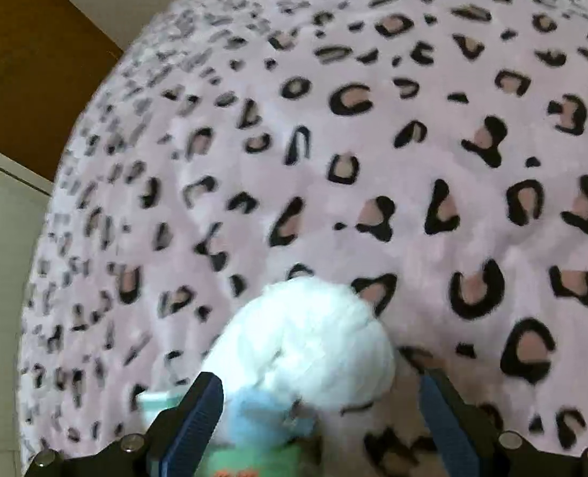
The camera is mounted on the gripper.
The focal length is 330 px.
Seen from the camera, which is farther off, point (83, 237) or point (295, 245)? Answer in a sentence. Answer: Point (83, 237) is further.
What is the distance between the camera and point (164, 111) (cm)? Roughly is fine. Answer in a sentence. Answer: I'd say 36 cm.
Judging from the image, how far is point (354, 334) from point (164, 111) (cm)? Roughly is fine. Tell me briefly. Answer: Straight line: 33 cm.
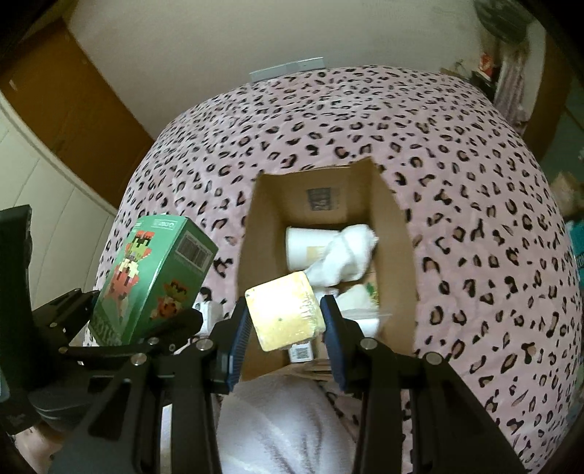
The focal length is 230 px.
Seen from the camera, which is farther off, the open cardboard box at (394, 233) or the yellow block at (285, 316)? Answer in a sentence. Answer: The open cardboard box is further.
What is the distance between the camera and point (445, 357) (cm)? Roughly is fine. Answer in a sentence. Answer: I'd say 25 cm.
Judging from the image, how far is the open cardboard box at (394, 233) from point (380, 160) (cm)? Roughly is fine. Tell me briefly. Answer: Straight line: 27 cm.
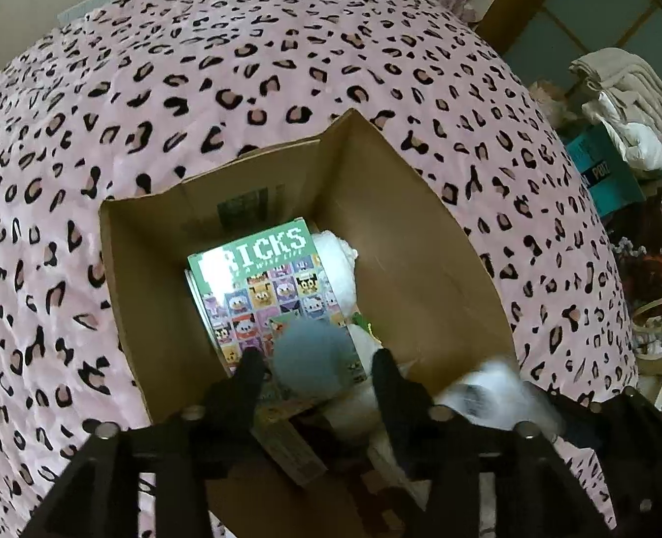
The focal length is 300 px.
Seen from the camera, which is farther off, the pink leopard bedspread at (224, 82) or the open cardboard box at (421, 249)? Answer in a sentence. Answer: The pink leopard bedspread is further.
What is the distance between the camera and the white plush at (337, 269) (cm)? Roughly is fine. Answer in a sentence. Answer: I'd say 23 cm.
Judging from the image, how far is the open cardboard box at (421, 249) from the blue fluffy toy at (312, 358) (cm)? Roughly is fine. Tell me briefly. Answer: Straight line: 9 cm.
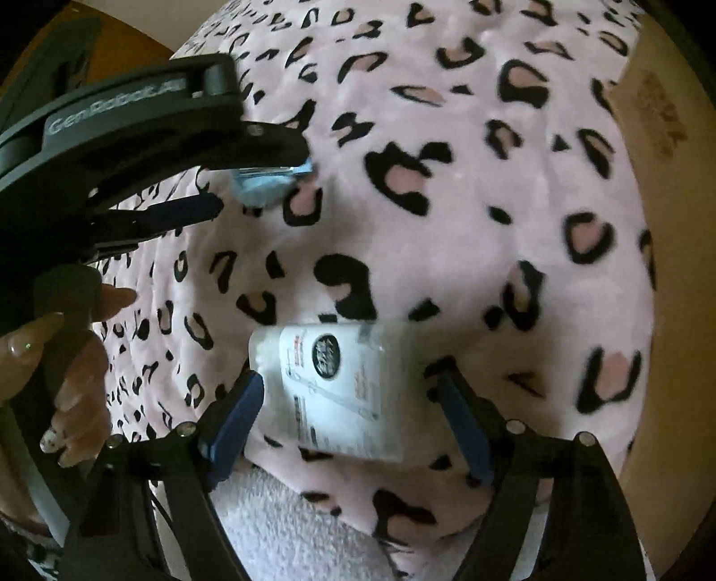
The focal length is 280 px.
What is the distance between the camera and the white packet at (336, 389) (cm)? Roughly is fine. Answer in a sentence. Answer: I'd say 11 cm.
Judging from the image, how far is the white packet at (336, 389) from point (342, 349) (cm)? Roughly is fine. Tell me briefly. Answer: Straight line: 2 cm.
